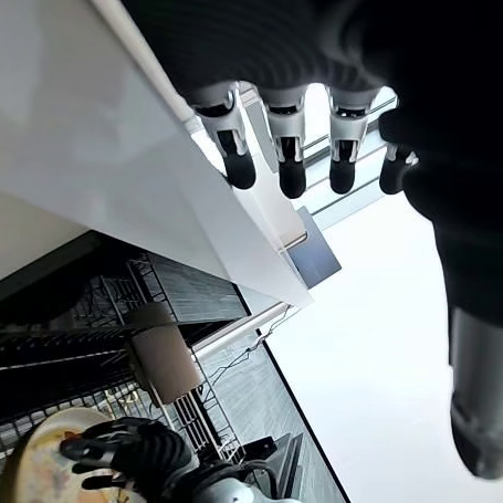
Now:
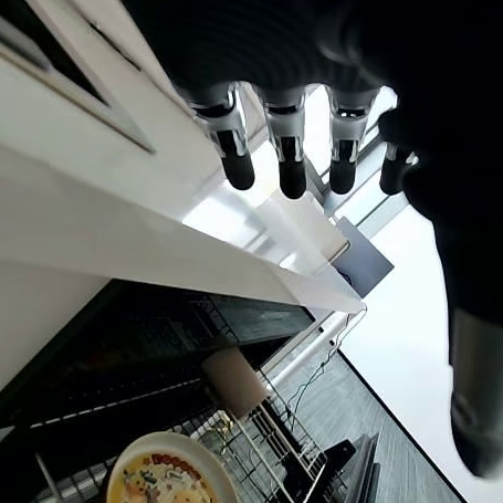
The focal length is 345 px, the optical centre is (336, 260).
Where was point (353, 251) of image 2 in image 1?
[307, 243]
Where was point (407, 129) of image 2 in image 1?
on the gripper
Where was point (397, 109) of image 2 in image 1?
on the gripper
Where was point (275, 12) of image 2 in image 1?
on the gripper
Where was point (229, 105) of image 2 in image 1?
on the gripper
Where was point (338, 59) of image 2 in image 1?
on the gripper
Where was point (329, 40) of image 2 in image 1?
on the gripper
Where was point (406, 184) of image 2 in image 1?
on the gripper
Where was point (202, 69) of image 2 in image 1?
on the gripper
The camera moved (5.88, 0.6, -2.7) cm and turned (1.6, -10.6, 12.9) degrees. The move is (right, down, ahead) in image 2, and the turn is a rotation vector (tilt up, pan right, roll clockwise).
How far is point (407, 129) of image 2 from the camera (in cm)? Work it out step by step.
Same point in image 1: it moves with the camera, so can't triangulate
Depth by eye ≈ 5.8 cm
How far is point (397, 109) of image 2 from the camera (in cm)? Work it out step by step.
Same point in image 1: it moves with the camera, so can't triangulate
Depth by eye ≈ 5.8 cm
